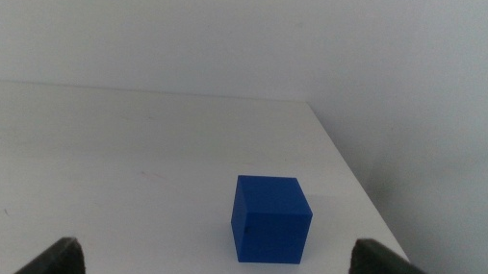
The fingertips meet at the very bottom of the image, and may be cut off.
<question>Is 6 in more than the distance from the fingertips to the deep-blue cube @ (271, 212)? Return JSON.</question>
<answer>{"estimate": false}</answer>
